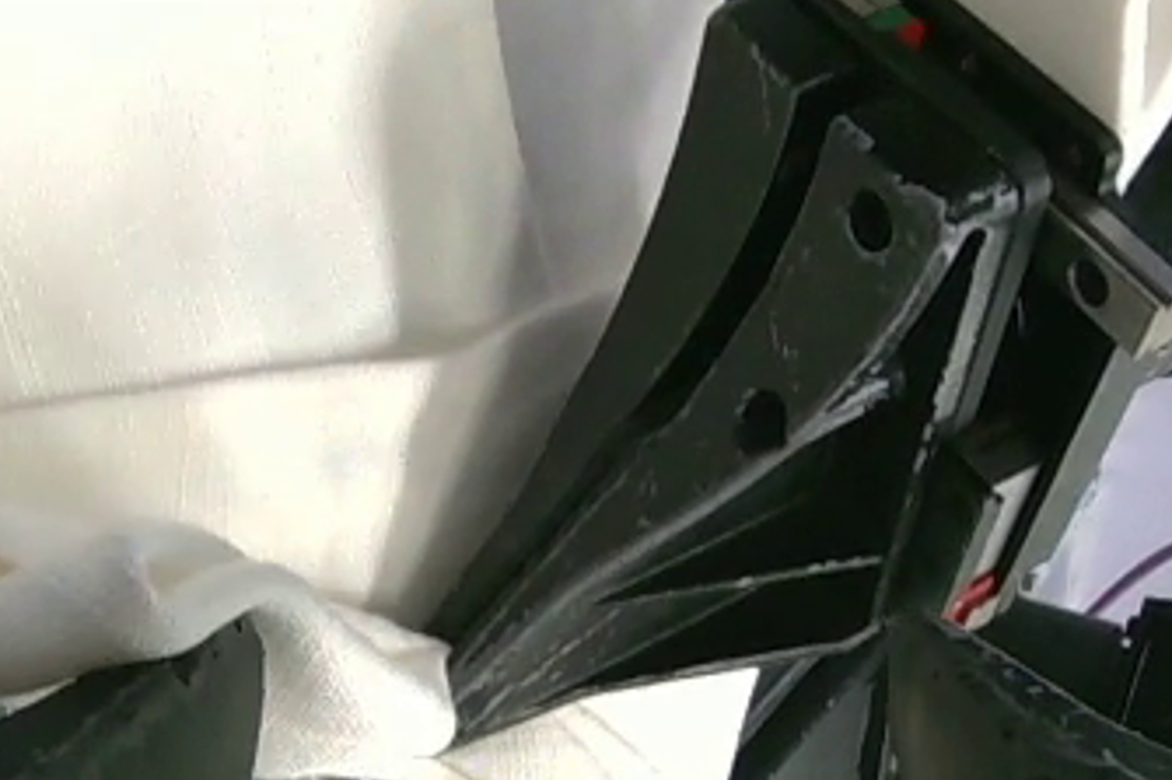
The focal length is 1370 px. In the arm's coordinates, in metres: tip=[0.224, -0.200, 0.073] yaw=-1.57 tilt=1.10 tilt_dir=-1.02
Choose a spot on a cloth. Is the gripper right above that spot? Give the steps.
Cloth: at (155, 302)
Going straight down, the gripper lands at: (193, 521)
Offset right in the image: about 0.000 m
Offset up in the image: about 0.029 m
Image right, in the arm's axes = (cos(yaw), sin(yaw)) = (cos(-1.57), sin(-1.57)) = (0.001, -1.000)
Image up, in the arm's axes = (-sin(yaw), cos(yaw)) = (1.000, 0.001)
Move = offset right * image right + offset up * image up = 0.000 * (0.001, -1.000) + 0.029 * (1.000, 0.001) = (0.029, 0.000) m
Goal = tip + move = (0.224, -0.200) + (0.029, 0.000) = (0.253, -0.200) m
Length of the move = sqrt(0.029^2 + 0.000^2) = 0.029 m
Lined up (within 0.02 m)? 0.029 >= 0.02, so no
